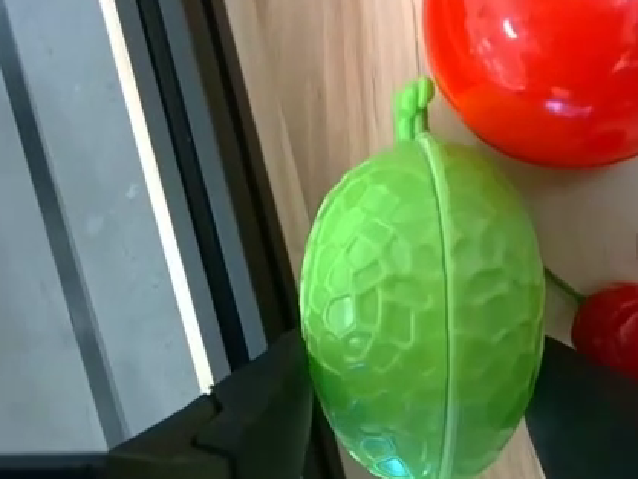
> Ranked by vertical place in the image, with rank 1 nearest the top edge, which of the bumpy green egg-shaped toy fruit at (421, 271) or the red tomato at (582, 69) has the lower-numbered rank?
The red tomato.
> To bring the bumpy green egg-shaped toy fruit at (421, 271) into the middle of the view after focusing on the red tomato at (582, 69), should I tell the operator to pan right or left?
Left.
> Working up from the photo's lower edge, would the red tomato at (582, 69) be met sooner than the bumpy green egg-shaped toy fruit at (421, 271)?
No.
